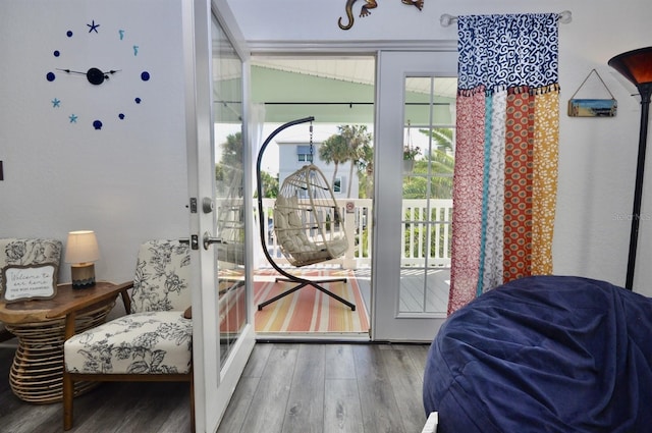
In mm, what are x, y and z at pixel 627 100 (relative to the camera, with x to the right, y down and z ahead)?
(1994, -769, 2043)

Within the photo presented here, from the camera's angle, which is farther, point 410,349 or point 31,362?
point 410,349

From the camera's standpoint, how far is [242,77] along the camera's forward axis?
6.69ft

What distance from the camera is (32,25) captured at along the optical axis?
6.58 ft

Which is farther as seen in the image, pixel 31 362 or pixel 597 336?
pixel 31 362

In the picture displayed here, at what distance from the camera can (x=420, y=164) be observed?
2240mm

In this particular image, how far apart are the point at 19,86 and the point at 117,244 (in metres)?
1.20

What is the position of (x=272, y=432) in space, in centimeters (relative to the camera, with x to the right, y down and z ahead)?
(-25, 102, 146)

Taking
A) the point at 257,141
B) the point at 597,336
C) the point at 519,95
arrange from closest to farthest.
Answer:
the point at 597,336 → the point at 519,95 → the point at 257,141

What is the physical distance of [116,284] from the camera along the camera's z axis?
1958mm

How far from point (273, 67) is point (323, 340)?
14.2 feet

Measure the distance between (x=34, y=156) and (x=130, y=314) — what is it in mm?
1286

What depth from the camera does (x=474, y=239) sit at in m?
1.92

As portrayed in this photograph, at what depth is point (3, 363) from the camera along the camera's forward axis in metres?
2.04

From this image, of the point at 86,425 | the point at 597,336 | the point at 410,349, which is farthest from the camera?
the point at 410,349

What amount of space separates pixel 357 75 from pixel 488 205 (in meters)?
3.68

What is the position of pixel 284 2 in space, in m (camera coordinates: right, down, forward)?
(-0.28, -1.43, 2.07)

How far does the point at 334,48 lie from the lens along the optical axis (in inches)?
82.7

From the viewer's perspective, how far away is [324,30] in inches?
81.9

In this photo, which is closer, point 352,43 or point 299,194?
point 352,43

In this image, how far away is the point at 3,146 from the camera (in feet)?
6.77

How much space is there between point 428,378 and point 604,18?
2529 mm

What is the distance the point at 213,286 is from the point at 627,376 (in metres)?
1.63
